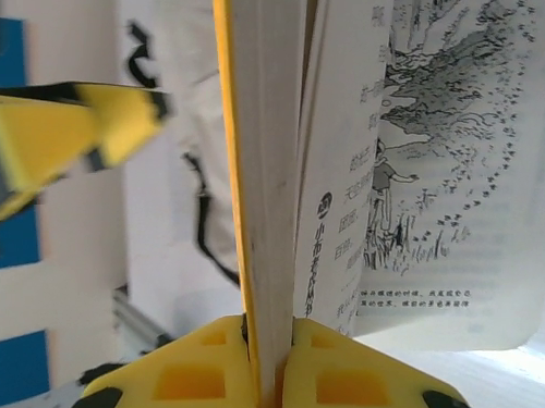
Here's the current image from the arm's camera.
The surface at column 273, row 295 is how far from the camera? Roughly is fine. 7 centimeters
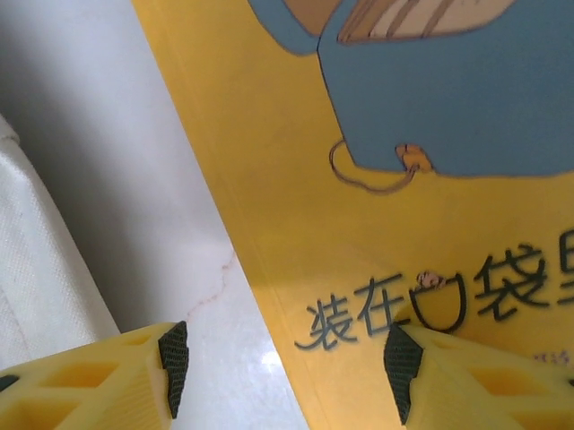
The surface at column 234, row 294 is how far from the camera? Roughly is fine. 12 centimeters
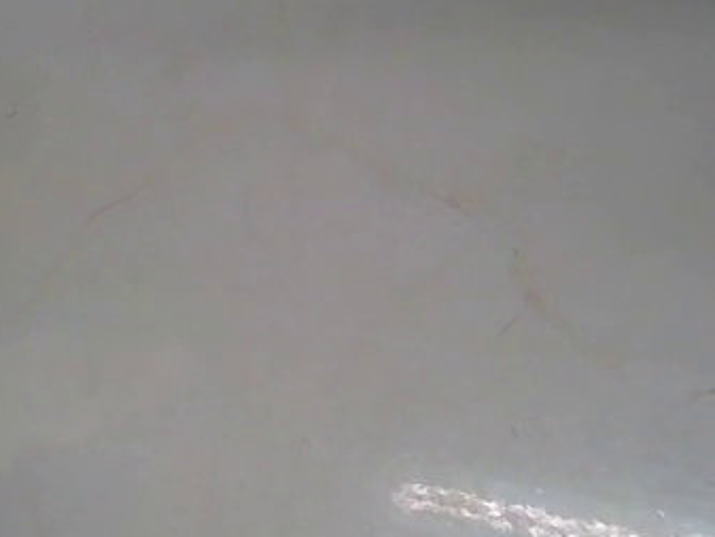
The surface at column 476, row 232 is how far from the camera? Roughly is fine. 18 centimeters
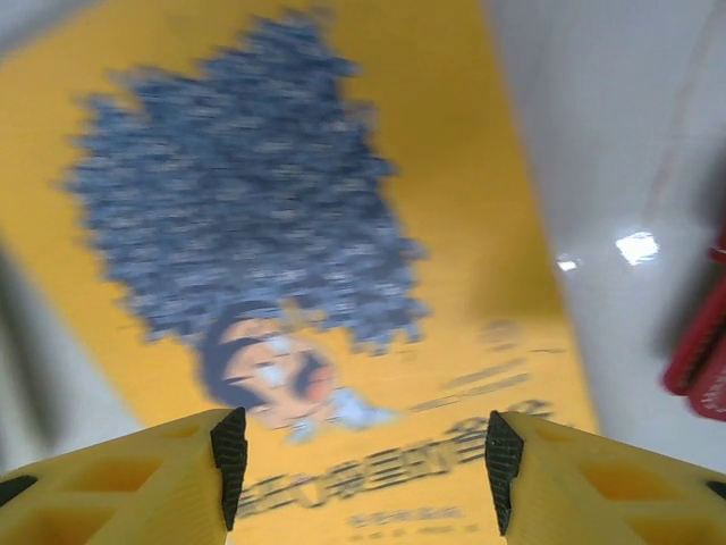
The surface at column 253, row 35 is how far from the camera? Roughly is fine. 9 centimeters
